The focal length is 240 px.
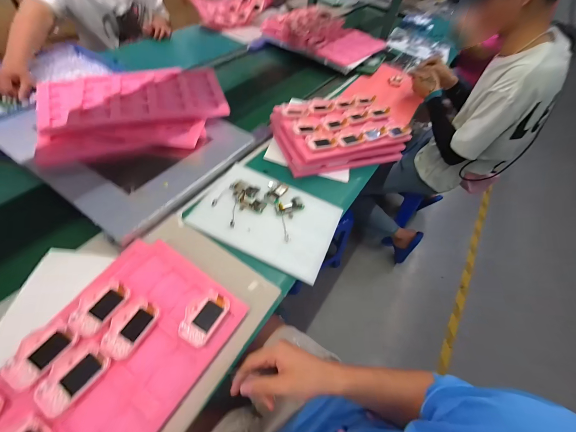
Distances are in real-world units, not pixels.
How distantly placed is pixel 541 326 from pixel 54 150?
1631mm

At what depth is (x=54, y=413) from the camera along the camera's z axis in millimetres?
324

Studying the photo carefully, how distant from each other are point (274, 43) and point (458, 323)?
1587 mm

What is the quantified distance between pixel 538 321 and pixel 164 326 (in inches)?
51.49

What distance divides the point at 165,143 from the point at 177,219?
19.4 cm

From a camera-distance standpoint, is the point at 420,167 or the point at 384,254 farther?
the point at 384,254

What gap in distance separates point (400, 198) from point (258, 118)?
1.107 m

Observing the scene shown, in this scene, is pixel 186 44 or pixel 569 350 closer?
pixel 569 350

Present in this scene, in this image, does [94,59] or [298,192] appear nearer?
[298,192]

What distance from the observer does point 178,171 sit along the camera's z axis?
0.573m

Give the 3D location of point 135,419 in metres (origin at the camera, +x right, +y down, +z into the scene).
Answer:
(-0.211, 0.282, 0.338)

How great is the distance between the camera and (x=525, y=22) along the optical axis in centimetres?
65.9

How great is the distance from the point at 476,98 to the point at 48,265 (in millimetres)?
1184

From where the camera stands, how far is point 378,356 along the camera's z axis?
120.6 centimetres

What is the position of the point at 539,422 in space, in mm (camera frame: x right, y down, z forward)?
(199, 163, 193)

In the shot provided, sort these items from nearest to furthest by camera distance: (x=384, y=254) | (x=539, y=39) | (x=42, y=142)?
(x=42, y=142)
(x=539, y=39)
(x=384, y=254)

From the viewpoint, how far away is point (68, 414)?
12.80 inches

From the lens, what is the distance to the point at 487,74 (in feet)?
2.522

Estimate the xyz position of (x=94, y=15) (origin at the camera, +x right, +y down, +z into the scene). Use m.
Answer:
(-0.775, -0.802, 0.976)

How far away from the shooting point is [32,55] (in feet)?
2.523

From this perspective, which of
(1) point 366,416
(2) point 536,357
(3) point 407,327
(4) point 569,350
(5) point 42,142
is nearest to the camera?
(1) point 366,416

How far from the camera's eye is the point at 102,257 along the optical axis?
0.502 meters

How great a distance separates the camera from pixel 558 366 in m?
0.848
